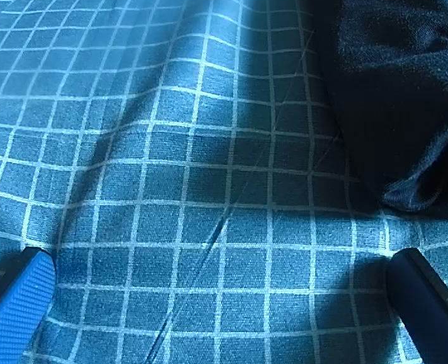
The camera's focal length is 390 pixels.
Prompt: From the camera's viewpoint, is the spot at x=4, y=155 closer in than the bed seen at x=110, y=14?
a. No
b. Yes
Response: b

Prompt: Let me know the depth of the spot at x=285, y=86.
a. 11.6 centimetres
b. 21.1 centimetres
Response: a

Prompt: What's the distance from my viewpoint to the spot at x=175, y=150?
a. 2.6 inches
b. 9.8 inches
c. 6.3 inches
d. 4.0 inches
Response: d

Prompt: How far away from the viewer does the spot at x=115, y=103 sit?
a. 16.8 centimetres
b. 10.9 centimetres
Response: b

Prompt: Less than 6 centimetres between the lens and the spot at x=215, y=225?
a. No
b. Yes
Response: a

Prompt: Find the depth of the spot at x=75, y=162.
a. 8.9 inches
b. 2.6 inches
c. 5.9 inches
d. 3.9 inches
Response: d

